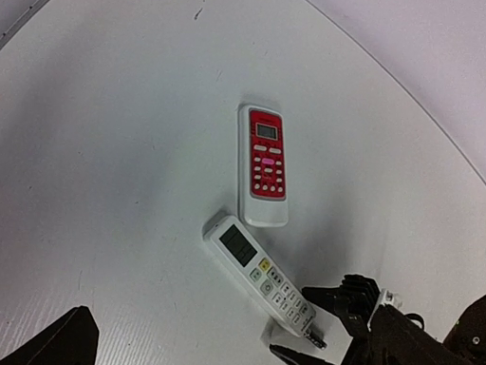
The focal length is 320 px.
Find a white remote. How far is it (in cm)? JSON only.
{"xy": [263, 184], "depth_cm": 33.4}
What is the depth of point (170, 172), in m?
0.31
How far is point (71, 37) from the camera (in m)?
0.29
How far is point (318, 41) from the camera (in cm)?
47.9
